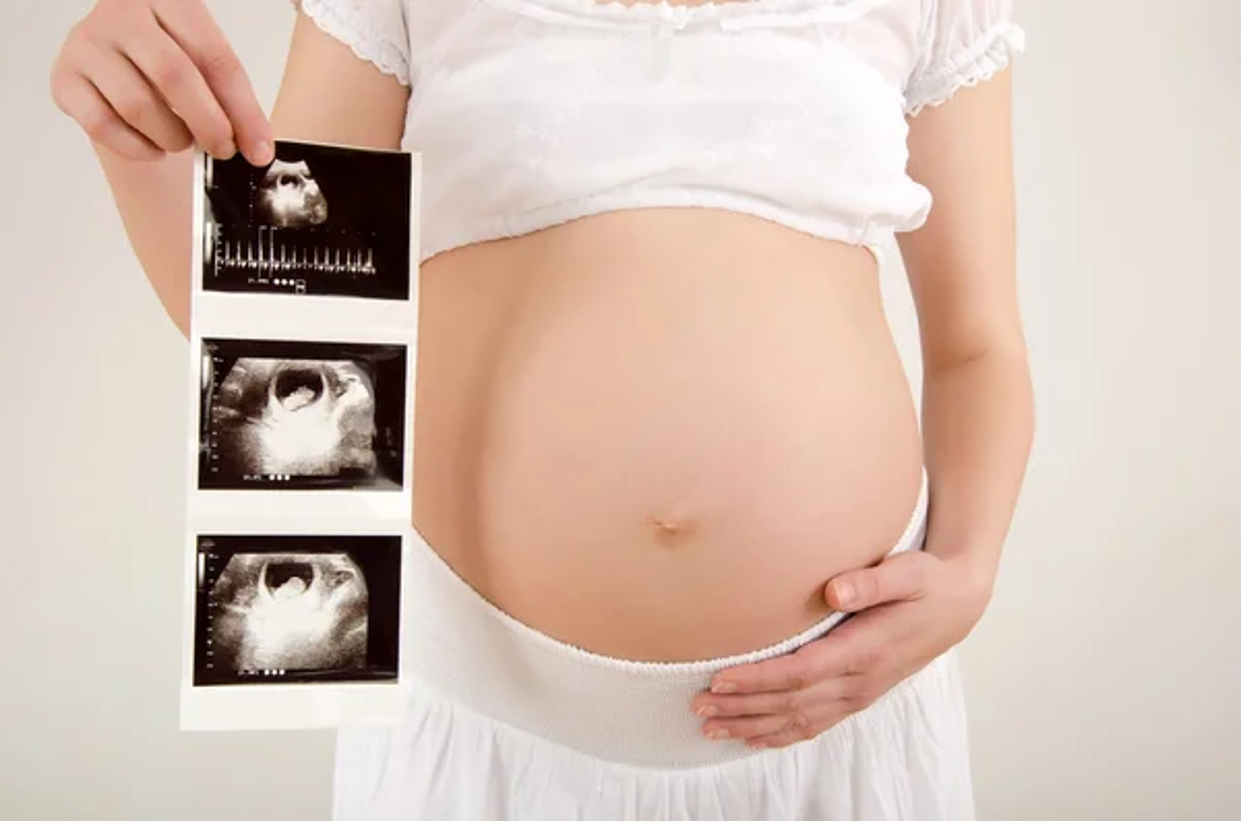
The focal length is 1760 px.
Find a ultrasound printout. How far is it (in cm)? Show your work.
Pixel: (300, 439)
Edge pixels: (288, 728), (313, 145)
Span in pixels = sqrt((313 - 288)^2 + (728 - 145)^2) = 584 px
True span ≈ 28.5 cm
Depth = focal length * true span / span in pixels = 1760 * 28.5 / 584 = 85.9 cm
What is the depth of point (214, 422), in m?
0.857
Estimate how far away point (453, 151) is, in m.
1.027
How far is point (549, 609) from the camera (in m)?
1.006
